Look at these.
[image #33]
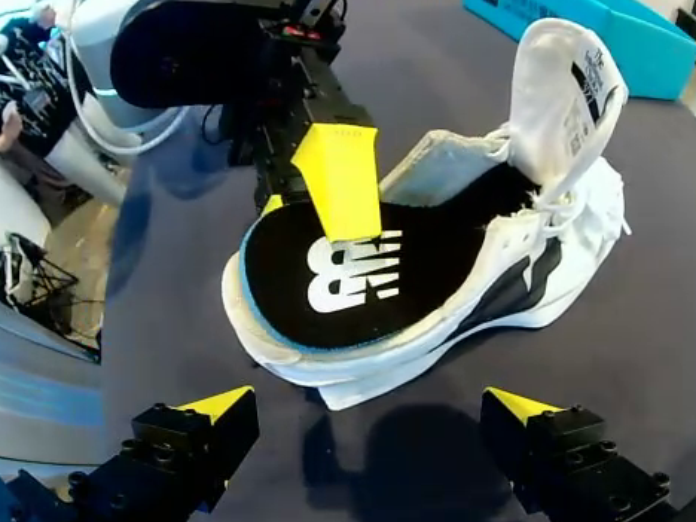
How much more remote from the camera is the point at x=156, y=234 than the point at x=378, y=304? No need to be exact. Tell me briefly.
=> About 19 cm.
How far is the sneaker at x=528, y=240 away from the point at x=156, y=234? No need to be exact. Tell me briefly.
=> Approximately 35 cm.
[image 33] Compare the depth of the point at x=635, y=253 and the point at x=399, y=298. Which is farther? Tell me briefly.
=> The point at x=635, y=253 is more distant.
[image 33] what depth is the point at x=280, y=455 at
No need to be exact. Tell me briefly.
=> Its depth is about 19 cm.
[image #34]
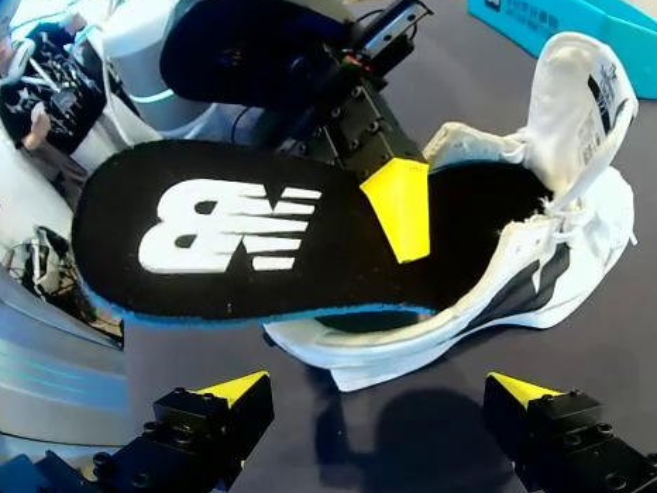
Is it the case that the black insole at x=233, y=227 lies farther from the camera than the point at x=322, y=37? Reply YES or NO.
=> NO
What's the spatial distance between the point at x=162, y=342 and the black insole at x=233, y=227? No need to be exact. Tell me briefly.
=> Somewhere around 25 cm.
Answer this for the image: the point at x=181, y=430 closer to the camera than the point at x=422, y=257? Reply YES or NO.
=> YES
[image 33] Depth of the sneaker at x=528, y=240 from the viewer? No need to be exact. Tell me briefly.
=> Maybe 12 cm.
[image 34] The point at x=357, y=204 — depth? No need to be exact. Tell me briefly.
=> 11 cm from the camera.
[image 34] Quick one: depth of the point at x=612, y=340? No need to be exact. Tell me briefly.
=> 14 cm from the camera.
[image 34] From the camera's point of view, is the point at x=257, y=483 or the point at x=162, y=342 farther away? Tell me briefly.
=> That's the point at x=162, y=342.
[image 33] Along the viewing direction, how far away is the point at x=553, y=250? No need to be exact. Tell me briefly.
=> The camera is 15 cm from the point at x=553, y=250.
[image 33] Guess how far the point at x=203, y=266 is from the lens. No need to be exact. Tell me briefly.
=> I'd estimate 27 cm.
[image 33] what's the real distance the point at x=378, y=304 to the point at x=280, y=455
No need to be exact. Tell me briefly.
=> ~15 cm
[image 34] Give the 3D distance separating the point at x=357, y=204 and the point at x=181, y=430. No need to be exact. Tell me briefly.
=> approx 10 cm
